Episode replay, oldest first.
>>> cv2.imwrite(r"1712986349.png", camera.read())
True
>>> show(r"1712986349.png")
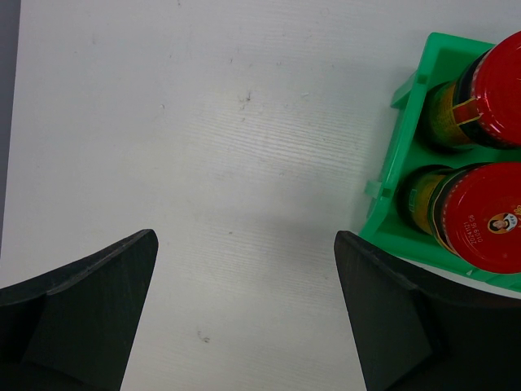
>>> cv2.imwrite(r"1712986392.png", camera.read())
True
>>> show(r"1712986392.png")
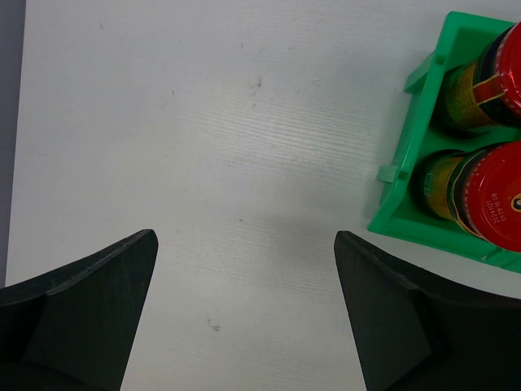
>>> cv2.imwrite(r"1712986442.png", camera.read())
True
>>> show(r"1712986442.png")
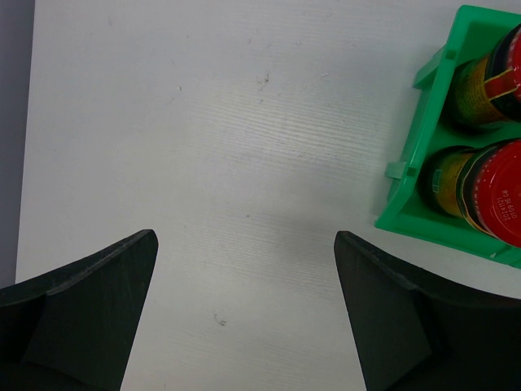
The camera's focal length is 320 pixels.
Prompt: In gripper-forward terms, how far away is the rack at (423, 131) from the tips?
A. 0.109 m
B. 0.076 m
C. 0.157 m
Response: A

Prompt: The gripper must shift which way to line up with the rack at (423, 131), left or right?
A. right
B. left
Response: A

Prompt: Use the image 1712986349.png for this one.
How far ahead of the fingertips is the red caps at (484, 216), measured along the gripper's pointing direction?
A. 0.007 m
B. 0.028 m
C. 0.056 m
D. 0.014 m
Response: B

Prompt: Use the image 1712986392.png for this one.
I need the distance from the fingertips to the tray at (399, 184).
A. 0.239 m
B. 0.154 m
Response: B

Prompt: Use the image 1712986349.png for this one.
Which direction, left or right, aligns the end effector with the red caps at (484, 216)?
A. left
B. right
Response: B

